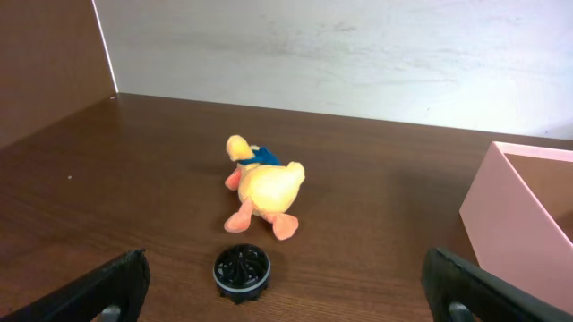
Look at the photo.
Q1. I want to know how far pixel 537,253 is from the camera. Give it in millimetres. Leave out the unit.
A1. 214

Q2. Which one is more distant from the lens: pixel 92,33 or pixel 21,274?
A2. pixel 92,33

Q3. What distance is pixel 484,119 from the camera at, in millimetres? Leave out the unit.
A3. 557

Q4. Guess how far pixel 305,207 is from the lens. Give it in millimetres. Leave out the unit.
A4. 370

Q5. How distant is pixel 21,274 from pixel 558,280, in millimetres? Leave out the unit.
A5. 445

